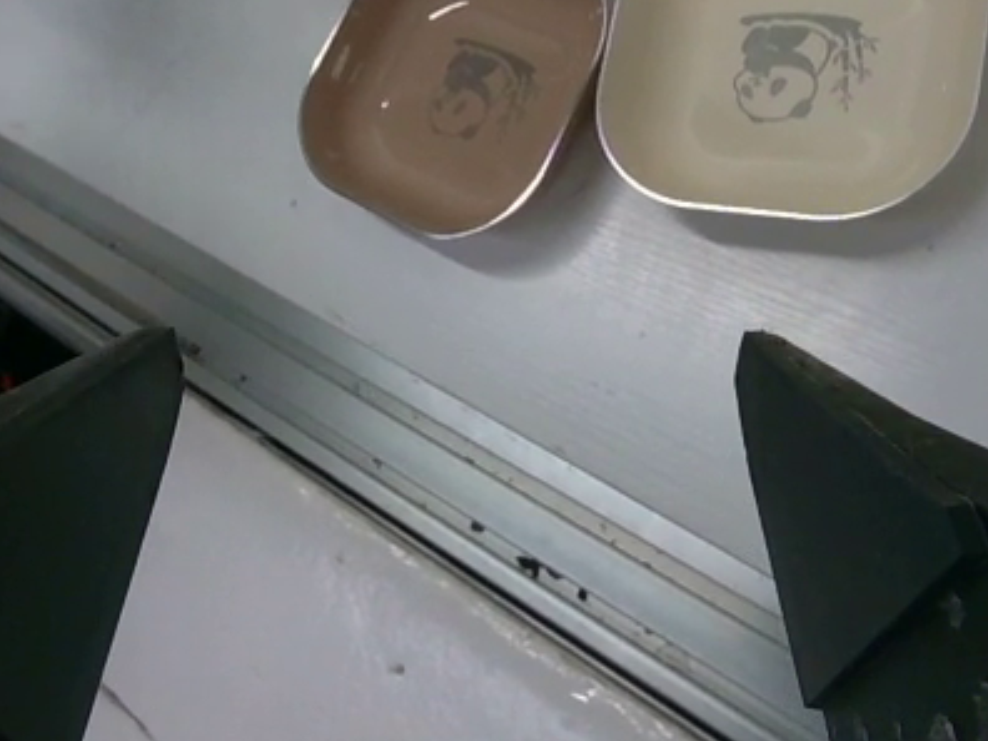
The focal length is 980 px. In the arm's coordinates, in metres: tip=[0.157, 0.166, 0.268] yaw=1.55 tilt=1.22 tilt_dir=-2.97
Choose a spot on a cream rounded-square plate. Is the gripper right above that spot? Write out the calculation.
Cream rounded-square plate: pixel (794, 63)
Spot straight below the gripper: (806, 463)
Error right in the image ≈ 0.011 m
Error up in the image ≈ 0.160 m
Image right, in the arm's axes = (cos(yaw), sin(yaw)) = (cos(1.55), sin(1.55)) = (0.021, 1.000)
Image up, in the arm's axes = (-sin(yaw), cos(yaw)) = (-1.000, 0.021)
Move = error right * image right + error up * image up = 0.011 * (0.021, 1.000) + 0.160 * (-1.000, 0.021) = (-0.160, 0.014) m
Target = tip + move = (0.157, 0.166) + (-0.160, 0.014) = (-0.003, 0.180) m
Length of the move = sqrt((-0.160)^2 + 0.014^2) = 0.161 m
Lined up (within 0.02 m)? 0.161 >= 0.02, so no
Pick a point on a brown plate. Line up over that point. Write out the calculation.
Brown plate: pixel (445, 98)
Spot straight below the gripper: (806, 463)
Error right in the image ≈ -0.155 m
Error up in the image ≈ 0.179 m
Image right, in the arm's axes = (cos(yaw), sin(yaw)) = (cos(1.55), sin(1.55)) = (0.021, 1.000)
Image up, in the arm's axes = (-sin(yaw), cos(yaw)) = (-1.000, 0.021)
Move = error right * image right + error up * image up = -0.155 * (0.021, 1.000) + 0.179 * (-1.000, 0.021) = (-0.182, -0.151) m
Target = tip + move = (0.157, 0.166) + (-0.182, -0.151) = (-0.025, 0.015) m
Length of the move = sqrt((-0.182)^2 + (-0.151)^2) = 0.236 m
Lined up already (within 0.02 m)? 0.236 >= 0.02, so no
